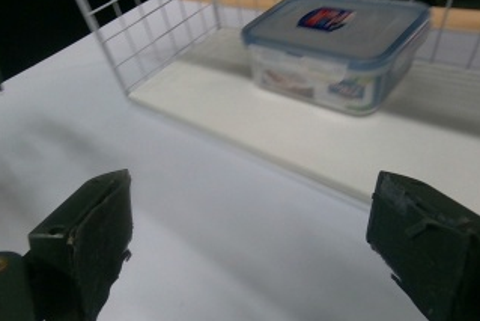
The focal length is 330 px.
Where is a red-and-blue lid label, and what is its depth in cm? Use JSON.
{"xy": [321, 18], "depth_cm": 25.4}
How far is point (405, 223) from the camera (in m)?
0.08
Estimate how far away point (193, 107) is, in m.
0.30
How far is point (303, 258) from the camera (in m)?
0.20
